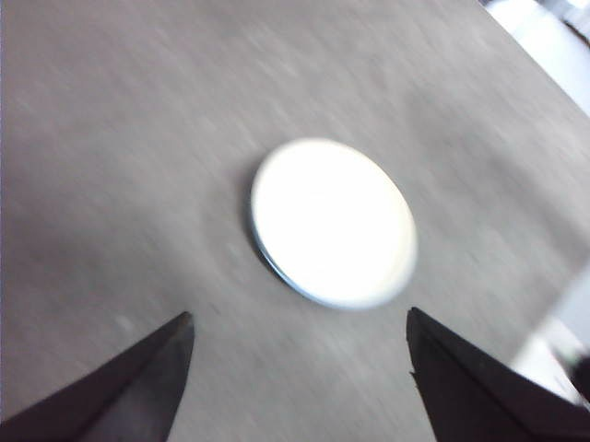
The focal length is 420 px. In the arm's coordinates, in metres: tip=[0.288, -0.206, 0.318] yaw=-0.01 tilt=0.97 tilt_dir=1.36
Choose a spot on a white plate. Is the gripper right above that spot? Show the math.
White plate: at (332, 222)
Going straight down, the gripper lands at: (205, 440)
Error right in the picture ≈ 0.120 m
Error up in the picture ≈ 0.234 m
Picture right, in the arm's axes = (cos(yaw), sin(yaw)) = (cos(-0.01), sin(-0.01)) = (1.000, -0.010)
Picture up, in the arm's axes = (-sin(yaw), cos(yaw)) = (0.010, 1.000)
Move = error right × picture right + error up × picture up = 0.120 × (1.000, -0.010) + 0.234 × (0.010, 1.000) = (0.122, 0.233) m
New position = tip + move = (0.288, -0.206) + (0.122, 0.233) = (0.410, 0.027) m
Distance to move = √(0.122² + 0.233²) = 0.263 m
Lined up (within 0.02 m)? 0.263 ≥ 0.02, so no
